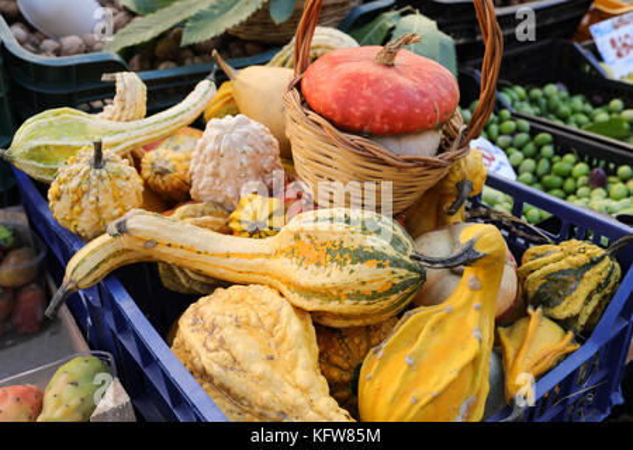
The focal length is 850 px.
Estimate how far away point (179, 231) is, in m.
0.630
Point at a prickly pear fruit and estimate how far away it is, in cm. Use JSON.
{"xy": [75, 390], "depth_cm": 59.3}
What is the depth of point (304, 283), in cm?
59.2
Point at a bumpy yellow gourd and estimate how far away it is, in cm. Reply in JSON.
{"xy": [439, 349], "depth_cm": 57.2}
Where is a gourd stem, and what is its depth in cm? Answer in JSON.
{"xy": [450, 260], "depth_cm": 56.4}
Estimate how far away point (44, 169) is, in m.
0.703
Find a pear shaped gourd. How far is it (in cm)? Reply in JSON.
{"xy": [262, 96], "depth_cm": 78.7}
